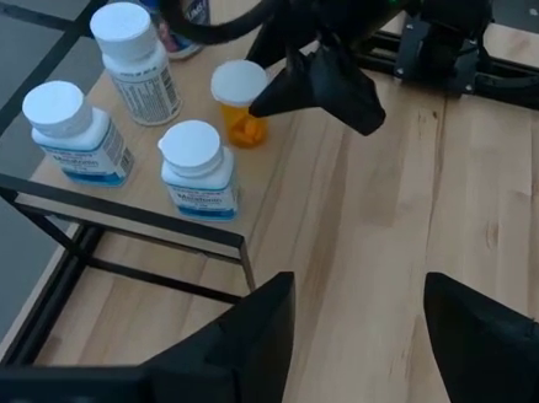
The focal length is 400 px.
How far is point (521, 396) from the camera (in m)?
0.06
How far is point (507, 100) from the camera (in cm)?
63.0
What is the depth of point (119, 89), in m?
0.34
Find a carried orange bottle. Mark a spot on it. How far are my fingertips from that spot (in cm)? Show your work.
Where the fingertips would meet: at (367, 294), depth ~ 11.0 cm
Carried orange bottle: at (238, 84), depth ~ 31.9 cm
Forward = object depth - fingertip depth = 31.9 - 11.0 = 20.9 cm
Right of the fingertips ~ -8.4 cm
Down from the fingertips ~ -13.2 cm
Straight-line distance = sqrt(forward**2 + right**2 + down**2) = sqrt(20.9**2 + (-8.4)**2 + (-13.2)**2) = 26.1 cm
